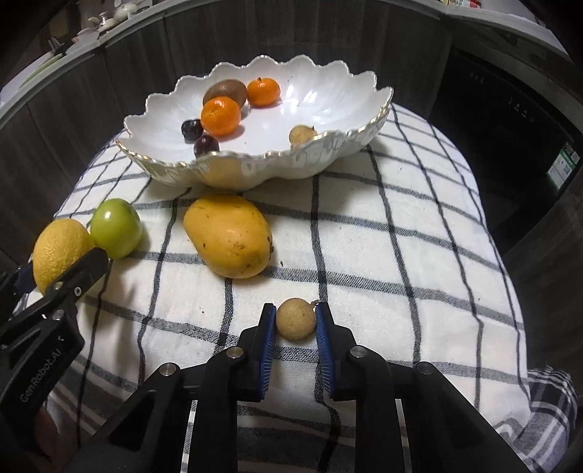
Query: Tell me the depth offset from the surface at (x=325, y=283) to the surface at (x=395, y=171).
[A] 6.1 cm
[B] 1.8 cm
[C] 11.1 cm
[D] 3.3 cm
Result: A
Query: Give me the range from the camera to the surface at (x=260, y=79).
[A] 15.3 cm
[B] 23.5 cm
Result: B
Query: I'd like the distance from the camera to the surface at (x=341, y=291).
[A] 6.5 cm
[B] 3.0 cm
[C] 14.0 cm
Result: C
